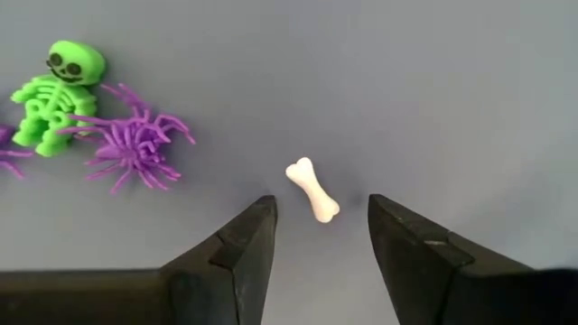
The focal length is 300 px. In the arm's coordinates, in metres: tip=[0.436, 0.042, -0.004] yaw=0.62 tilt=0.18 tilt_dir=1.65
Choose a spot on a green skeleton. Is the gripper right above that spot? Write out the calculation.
Green skeleton: at (50, 95)
Where the gripper would land: (318, 212)
Offset right in the picture ≈ -0.078 m
Offset up in the picture ≈ 0.042 m
Picture right, in the arm's axes = (cos(yaw), sin(yaw)) = (cos(0.62), sin(0.62)) = (0.814, 0.581)
Picture up, in the arm's axes = (-sin(yaw), cos(yaw)) = (-0.581, 0.814)
Move = offset right × picture right + offset up × picture up = -0.078 × (0.814, 0.581) + 0.042 × (-0.581, 0.814) = (-0.088, -0.011) m
New position = tip + move = (0.436, 0.042) + (-0.088, -0.011) = (0.348, 0.031) m
Distance to move = √((-0.088)² + (-0.011)²) = 0.089 m
Lined up (within 0.02 m)? 0.089 ≥ 0.02, so no
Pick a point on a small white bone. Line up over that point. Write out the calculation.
Small white bone: at (312, 189)
Where the gripper would land: (318, 212)
Offset right in the picture ≈ -0.002 m
Offset up in the picture ≈ 0.010 m
Picture right, in the arm's axes = (cos(yaw), sin(yaw)) = (cos(0.62), sin(0.62)) = (0.814, 0.581)
Picture up, in the arm's axes = (-sin(yaw), cos(yaw)) = (-0.581, 0.814)
Move = offset right × picture right + offset up × picture up = -0.002 × (0.814, 0.581) + 0.010 × (-0.581, 0.814) = (-0.007, 0.007) m
New position = tip + move = (0.436, 0.042) + (-0.007, 0.007) = (0.429, 0.049) m
Distance to move = √((-0.007)² + 0.007²) = 0.010 m
Lined up to begin with (within 0.02 m)? 0.010 < 0.02, so yes
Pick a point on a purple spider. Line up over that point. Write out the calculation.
Purple spider: at (134, 143)
Where the gripper would land: (318, 212)
Offset right in the picture ≈ -0.059 m
Offset up in the picture ≈ 0.027 m
Picture right, in the arm's axes = (cos(yaw), sin(yaw)) = (cos(0.62), sin(0.62)) = (0.814, 0.581)
Picture up, in the arm's axes = (-sin(yaw), cos(yaw)) = (-0.581, 0.814)
Move = offset right × picture right + offset up × picture up = -0.059 × (0.814, 0.581) + 0.027 × (-0.581, 0.814) = (-0.064, -0.012) m
New position = tip + move = (0.436, 0.042) + (-0.064, -0.012) = (0.372, 0.030) m
Distance to move = √((-0.064)² + (-0.012)²) = 0.065 m
Lined up to begin with (within 0.02 m)? 0.065 ≥ 0.02, so no
